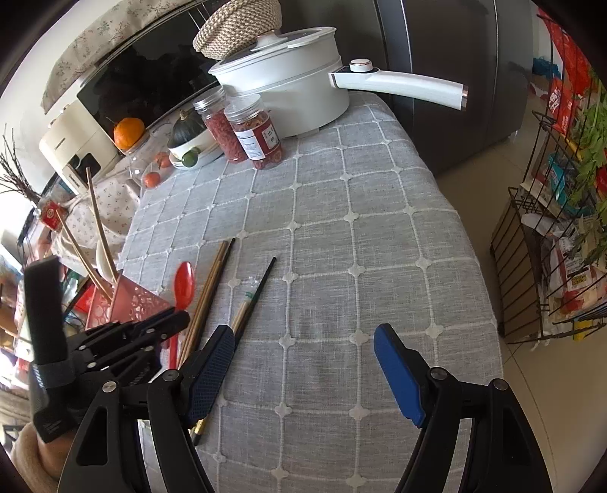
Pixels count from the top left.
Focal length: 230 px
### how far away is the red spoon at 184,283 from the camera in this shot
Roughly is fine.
20 cm

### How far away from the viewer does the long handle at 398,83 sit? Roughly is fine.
23 cm

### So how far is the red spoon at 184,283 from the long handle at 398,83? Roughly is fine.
36 cm

